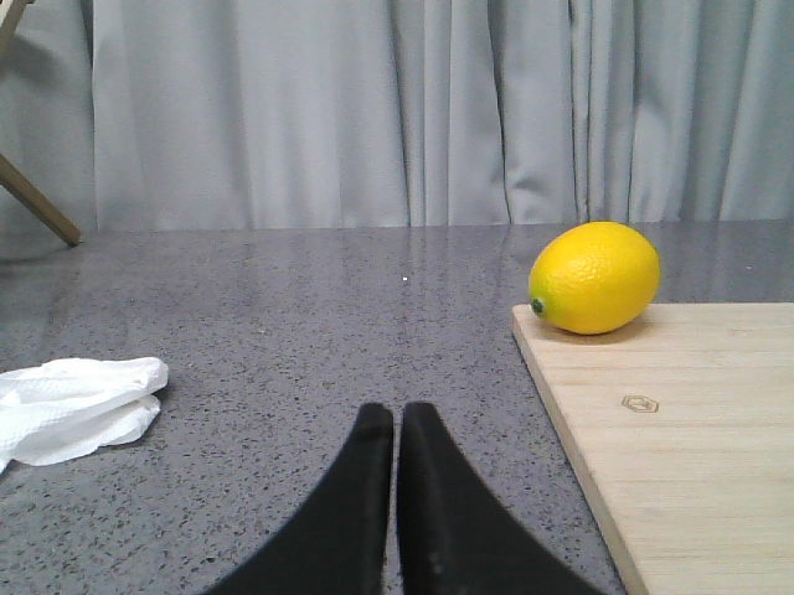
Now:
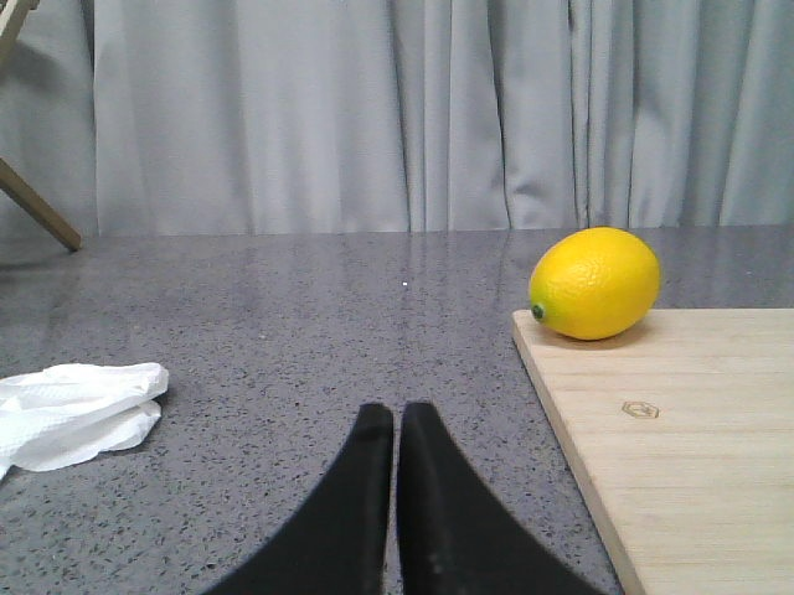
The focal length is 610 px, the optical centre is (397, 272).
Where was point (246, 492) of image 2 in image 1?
[245, 486]
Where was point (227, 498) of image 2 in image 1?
[227, 492]
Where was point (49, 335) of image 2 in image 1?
[48, 330]
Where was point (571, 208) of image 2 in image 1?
[571, 203]
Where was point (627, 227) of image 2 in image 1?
[627, 221]
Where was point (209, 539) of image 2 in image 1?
[208, 533]
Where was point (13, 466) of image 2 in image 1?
[12, 460]
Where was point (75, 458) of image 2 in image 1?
[74, 452]
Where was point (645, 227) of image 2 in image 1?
[645, 222]
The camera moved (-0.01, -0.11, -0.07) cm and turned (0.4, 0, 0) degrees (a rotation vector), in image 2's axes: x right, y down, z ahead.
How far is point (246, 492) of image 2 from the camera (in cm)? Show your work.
In image 1: (245, 486)
Lens distortion: small
Without the rotation = (245, 486) rotated by (-0.4, 0, 0) degrees = (245, 491)
Parallax in x = 245 - 246 = -1 px, too small to triangulate
Depth: about 27.7 cm
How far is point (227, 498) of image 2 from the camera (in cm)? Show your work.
In image 1: (227, 492)
Lens distortion: small
Without the rotation = (227, 492) rotated by (-0.4, 0, 0) degrees = (227, 497)
Parallax in y = 497 - 498 = -1 px, too small to triangulate
Depth: about 27.3 cm
